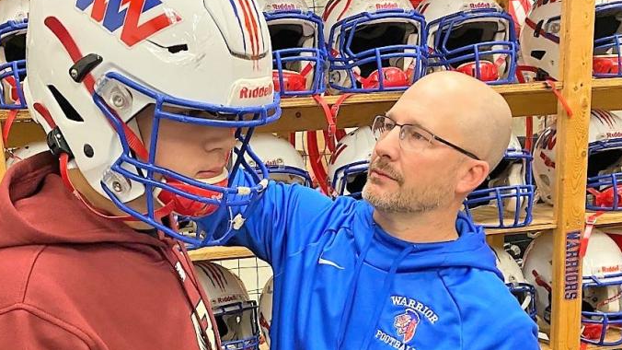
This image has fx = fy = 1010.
### What's the camera depth reading for the man's eyeglasses at (412, 135)?
5.3 feet

